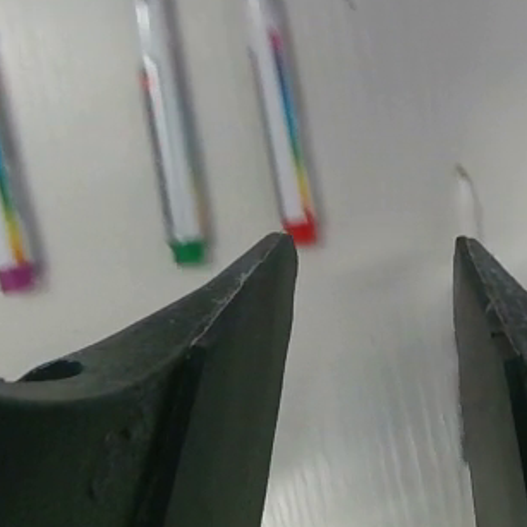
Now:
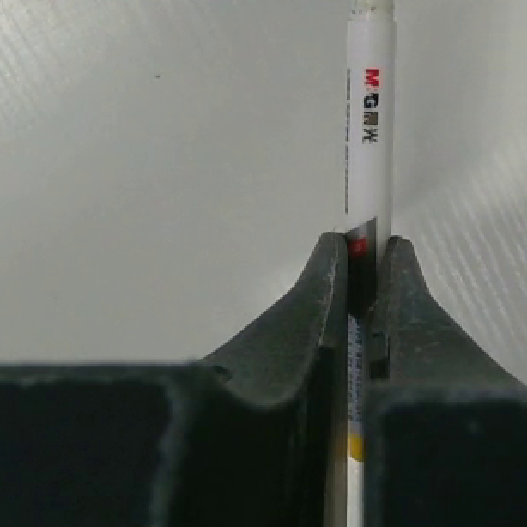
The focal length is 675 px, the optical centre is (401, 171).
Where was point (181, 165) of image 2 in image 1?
[368, 425]
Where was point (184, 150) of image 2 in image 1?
[375, 412]
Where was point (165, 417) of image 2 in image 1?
on the gripper
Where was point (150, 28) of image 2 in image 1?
[381, 300]
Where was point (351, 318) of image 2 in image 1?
on the gripper
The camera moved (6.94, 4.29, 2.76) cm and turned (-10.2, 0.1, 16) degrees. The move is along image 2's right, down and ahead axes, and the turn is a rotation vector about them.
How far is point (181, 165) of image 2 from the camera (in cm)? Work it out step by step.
Match in image 1: (368, 425)
Lens distortion: small
Corrected for the turn = (368, 425) rotated by (10.2, -0.1, -16) degrees = (420, 296)
Disparity in x = 420 - 181 = 239 px
Pixels from centre = 420 - 401 = 19 px
Depth = (focal length * move right - pixels from centre * move ahead) / disparity = (675 * 6.94 - 19 * 2.76) / 239 = (4684.5 - 52.44) / 239 = 4632.06 / 239 = 19.4 cm
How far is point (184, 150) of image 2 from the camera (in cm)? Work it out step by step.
Match in image 1: (375, 412)
Lens distortion: small
Corrected for the turn = (375, 412) rotated by (10.2, -0.1, -16) degrees = (423, 283)
Disparity in x = 423 - 184 = 239 px
Pixels from centre = 423 - 401 = 22 px
Depth = (focal length * move right - pixels from centre * move ahead) / disparity = (675 * 6.94 - 22 * 2.76) / 239 = (4684.5 - 60.72) / 239 = 4623.78 / 239 = 19.3 cm
